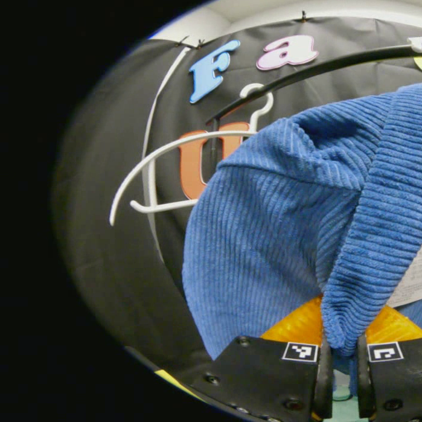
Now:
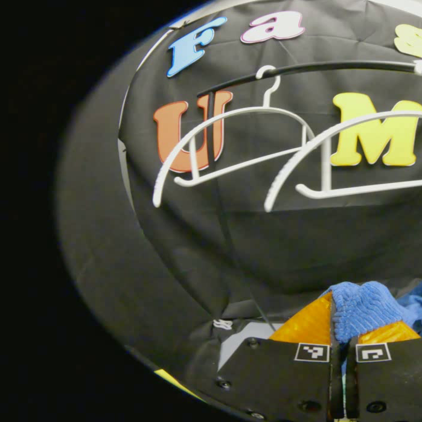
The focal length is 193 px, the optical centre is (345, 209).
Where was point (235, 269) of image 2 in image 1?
hidden
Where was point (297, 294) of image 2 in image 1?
hidden
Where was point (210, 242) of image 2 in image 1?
hidden
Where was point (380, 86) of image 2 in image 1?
hidden
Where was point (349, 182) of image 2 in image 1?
hidden
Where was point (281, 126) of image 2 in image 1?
hidden
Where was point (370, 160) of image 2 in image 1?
hidden
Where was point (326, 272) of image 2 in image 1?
hidden
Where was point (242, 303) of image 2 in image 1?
hidden
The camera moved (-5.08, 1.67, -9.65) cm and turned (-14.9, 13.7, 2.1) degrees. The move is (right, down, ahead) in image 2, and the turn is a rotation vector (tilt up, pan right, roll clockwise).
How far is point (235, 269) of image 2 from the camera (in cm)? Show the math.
In image 1: hidden, so can't triangulate
Estimated depth ≈ 74.9 cm
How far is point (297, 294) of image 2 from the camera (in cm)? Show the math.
In image 1: hidden, so can't triangulate
Estimated depth ≈ 93.1 cm
